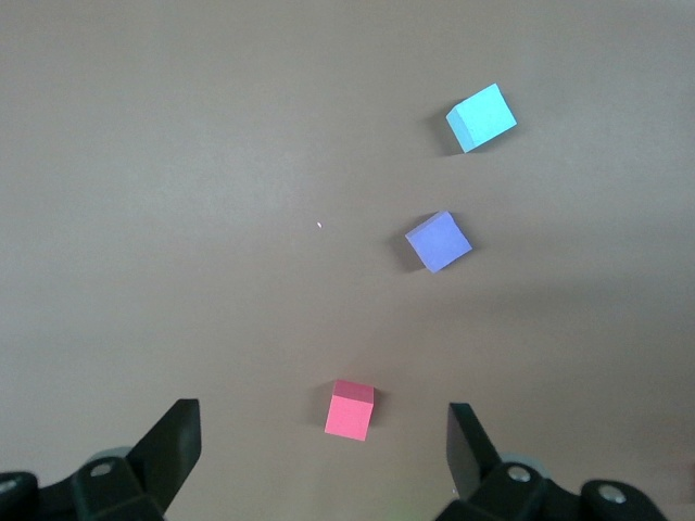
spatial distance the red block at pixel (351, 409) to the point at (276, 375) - 13.5 cm
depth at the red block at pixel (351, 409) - 61.1 cm
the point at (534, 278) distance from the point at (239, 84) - 51.8 cm
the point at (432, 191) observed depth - 61.5 cm
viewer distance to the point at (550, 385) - 65.0 cm
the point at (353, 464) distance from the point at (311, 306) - 27.1 cm
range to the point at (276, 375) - 66.5 cm
